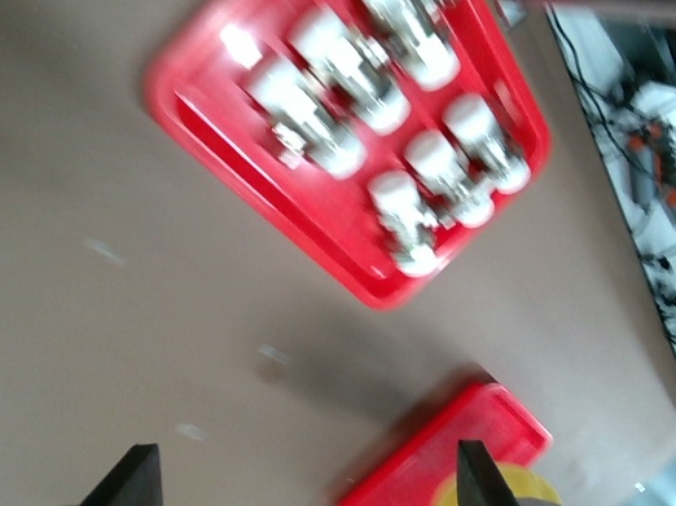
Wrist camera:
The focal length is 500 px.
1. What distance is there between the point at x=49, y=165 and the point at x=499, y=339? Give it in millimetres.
Around 581 millimetres.
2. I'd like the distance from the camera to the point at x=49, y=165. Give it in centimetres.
It's 39 centimetres away.
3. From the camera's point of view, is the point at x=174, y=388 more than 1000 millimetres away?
Nope.
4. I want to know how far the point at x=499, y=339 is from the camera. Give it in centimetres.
It's roughly 70 centimetres from the lens.
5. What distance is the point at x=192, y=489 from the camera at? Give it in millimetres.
Looks like 615 millimetres.
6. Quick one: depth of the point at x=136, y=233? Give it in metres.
The camera is 0.44 metres from the point at x=136, y=233.
